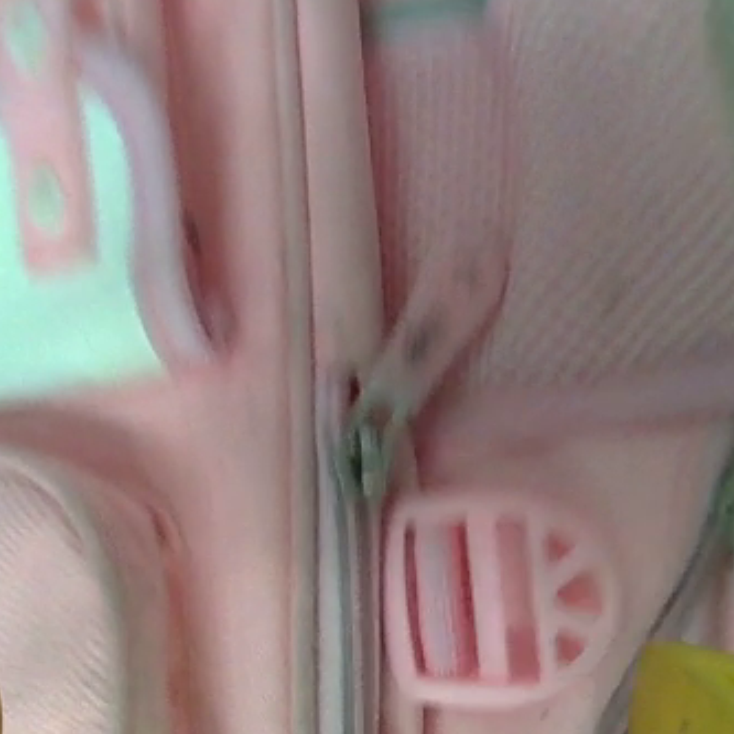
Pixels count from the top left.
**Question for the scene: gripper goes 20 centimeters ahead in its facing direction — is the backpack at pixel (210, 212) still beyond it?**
nope

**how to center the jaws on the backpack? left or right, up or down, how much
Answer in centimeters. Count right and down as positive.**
-1.8, -2.9

